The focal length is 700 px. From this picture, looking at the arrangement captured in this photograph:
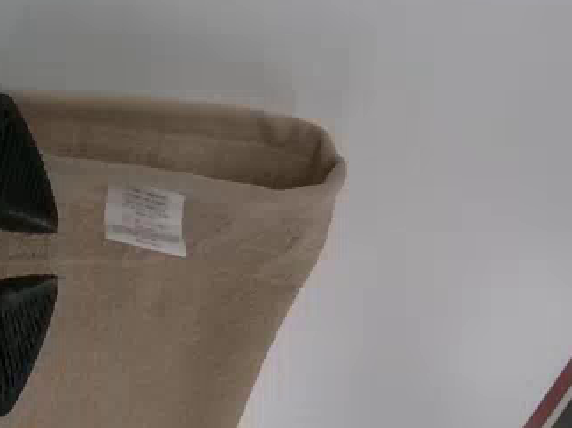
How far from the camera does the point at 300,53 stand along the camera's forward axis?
11.13 inches

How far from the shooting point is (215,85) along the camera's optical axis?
269mm

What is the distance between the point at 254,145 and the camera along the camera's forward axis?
11.14 inches

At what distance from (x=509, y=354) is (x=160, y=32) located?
15.82 inches

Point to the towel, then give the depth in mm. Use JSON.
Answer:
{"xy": [135, 349], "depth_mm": 309}

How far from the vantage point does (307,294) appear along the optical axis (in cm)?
36.4

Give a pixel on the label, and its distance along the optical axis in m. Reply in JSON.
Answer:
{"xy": [146, 218], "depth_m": 0.261}

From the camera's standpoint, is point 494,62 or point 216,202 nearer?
point 216,202

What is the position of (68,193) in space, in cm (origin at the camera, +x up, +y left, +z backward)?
(0.7, 7.8, -25.0)

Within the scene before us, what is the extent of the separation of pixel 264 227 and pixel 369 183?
9.0 cm

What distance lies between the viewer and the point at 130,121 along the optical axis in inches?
10.06

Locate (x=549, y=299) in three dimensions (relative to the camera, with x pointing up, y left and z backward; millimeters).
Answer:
(-65, -200, -523)

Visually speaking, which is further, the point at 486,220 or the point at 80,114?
the point at 486,220

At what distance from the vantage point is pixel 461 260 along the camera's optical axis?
1.406 feet

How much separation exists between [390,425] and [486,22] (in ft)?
0.96

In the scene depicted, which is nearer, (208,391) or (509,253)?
(208,391)

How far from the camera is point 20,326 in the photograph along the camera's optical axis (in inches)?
7.26

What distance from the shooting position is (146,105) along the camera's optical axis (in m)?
0.26

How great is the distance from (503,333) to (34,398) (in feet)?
1.14
